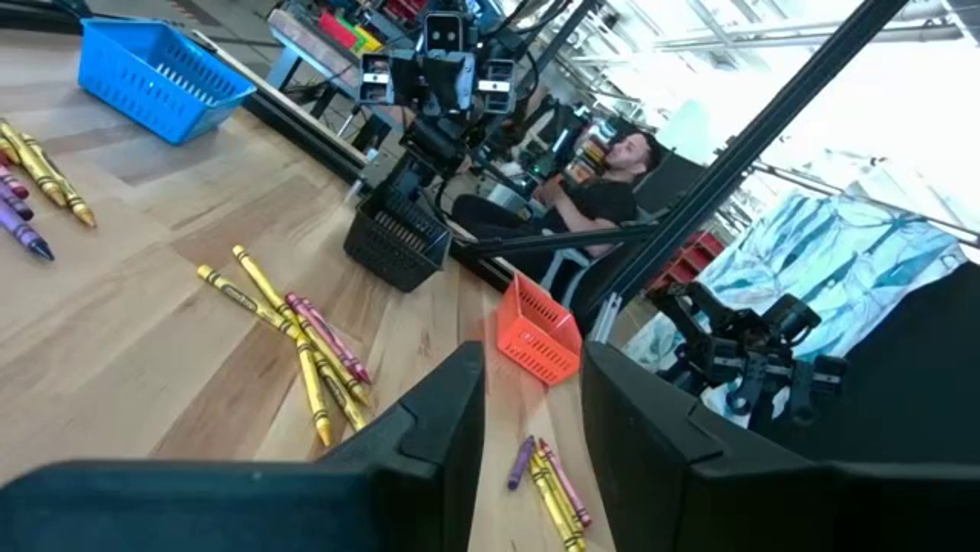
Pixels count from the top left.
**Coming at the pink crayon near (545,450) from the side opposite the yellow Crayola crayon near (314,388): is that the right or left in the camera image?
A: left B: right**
B

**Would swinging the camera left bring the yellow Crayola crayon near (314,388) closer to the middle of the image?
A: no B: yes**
B

